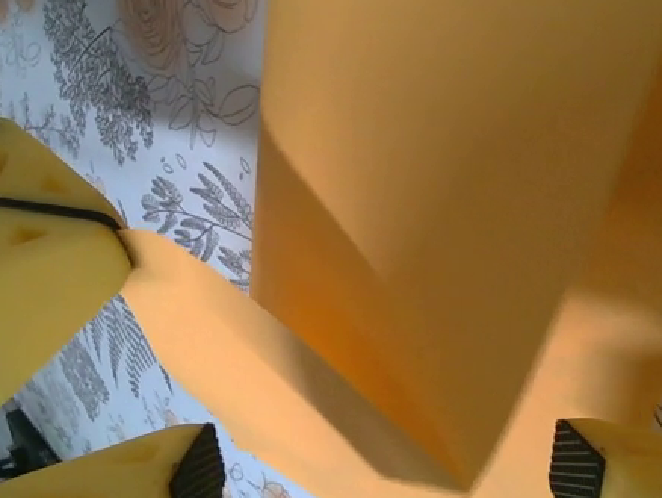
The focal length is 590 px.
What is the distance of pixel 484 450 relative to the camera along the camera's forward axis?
12.0 centimetres

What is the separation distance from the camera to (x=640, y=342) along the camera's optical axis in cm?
8.7

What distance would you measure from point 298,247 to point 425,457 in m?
0.06

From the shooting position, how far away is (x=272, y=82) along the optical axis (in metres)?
0.14

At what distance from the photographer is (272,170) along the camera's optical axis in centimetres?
14.5

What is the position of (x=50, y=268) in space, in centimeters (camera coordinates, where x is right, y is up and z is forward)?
(-5.1, -0.3, 11.1)

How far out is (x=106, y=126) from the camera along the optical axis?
0.22m

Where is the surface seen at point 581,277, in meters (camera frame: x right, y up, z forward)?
(0.040, -0.005, 0.092)

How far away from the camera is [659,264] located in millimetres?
81

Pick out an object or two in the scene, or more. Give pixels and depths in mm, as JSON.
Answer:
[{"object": "sheet", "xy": [467, 133], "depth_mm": 99}]

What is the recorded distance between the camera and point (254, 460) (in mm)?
203

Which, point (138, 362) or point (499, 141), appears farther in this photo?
point (138, 362)

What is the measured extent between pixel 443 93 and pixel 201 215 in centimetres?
10.1

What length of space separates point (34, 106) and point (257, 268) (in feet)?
0.56

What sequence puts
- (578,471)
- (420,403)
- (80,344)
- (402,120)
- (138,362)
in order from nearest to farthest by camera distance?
(578,471) → (402,120) → (420,403) → (138,362) → (80,344)

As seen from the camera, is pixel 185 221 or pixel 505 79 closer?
pixel 505 79

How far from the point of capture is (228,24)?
0.14m

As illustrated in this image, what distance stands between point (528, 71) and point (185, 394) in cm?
18.9
